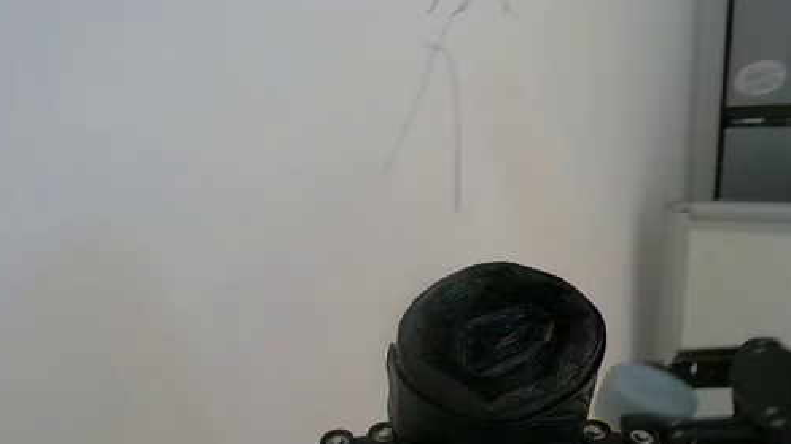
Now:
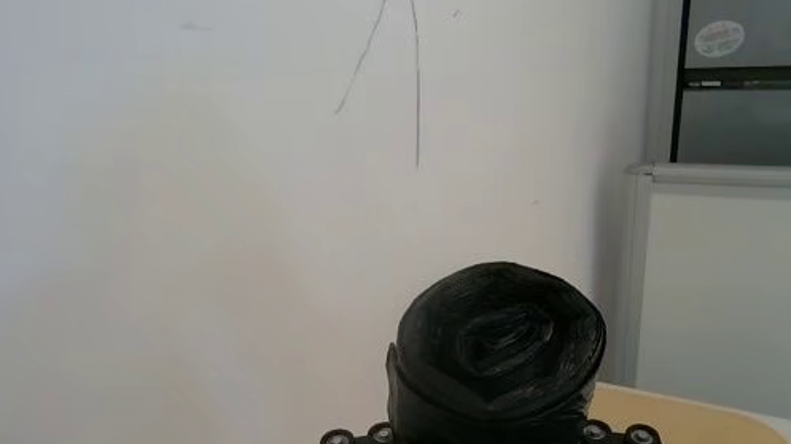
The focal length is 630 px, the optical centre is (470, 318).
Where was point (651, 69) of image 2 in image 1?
[694, 108]
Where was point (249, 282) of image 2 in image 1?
[305, 320]
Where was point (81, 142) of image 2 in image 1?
[175, 210]
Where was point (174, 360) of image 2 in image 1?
[241, 386]
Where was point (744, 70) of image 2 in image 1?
[786, 108]
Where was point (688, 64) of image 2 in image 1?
[730, 102]
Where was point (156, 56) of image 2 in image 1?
[234, 138]
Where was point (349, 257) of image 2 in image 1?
[393, 296]
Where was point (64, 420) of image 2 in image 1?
[153, 435]
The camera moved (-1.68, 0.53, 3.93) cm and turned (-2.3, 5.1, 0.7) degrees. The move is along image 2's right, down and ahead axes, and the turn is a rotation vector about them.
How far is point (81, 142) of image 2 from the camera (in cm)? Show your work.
Same point in image 1: (175, 210)
Lens distortion: small
Corrected for the turn = (175, 210) rotated by (2.3, -5.1, -0.7) degrees = (99, 182)
Parallax in y = 182 - 142 = 40 px
Pixels from centre = 182 - 318 = -136 px
Depth = (focal length · move down - pixels from centre · move ahead) / parallax = (630 · 0.53 - (-136) · 3.93) / 40 = (333.9 - (-534.48)) / 40 = 868.38 / 40 = 21.7 cm
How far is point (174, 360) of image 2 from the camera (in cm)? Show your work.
Same point in image 1: (241, 386)
Lens distortion: small
Corrected for the turn = (241, 386) rotated by (2.3, -5.1, -0.7) degrees = (177, 366)
Parallax in y = 366 - 360 = 6 px, too small to triangulate
Estimated depth ≈ 26.6 cm
